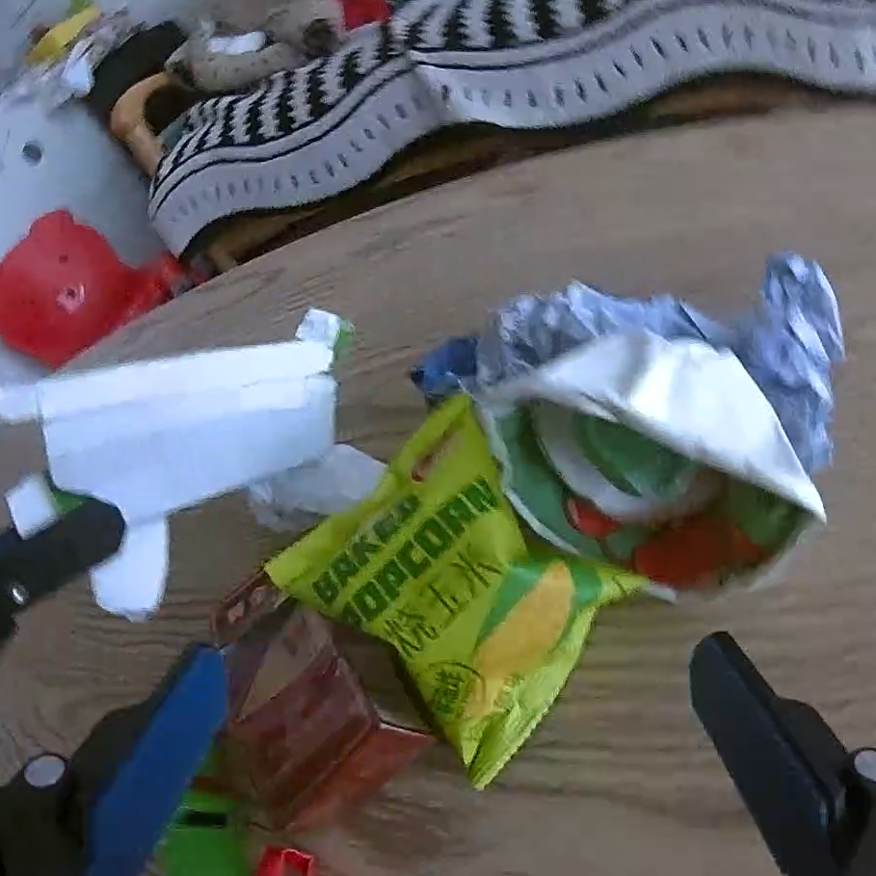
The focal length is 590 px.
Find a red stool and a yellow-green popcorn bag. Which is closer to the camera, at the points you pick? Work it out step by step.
Red stool: pixel (63, 296), depth ≈ 103.1 cm
Yellow-green popcorn bag: pixel (458, 585), depth ≈ 14.5 cm
Comparison: 14.5 < 103.1
Closer to the camera: yellow-green popcorn bag
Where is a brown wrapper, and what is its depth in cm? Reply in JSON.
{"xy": [304, 710], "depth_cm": 16.4}
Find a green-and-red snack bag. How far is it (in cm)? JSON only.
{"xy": [660, 469], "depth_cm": 14.5}
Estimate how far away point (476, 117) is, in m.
0.704
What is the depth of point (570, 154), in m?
0.339
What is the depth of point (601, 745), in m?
0.153
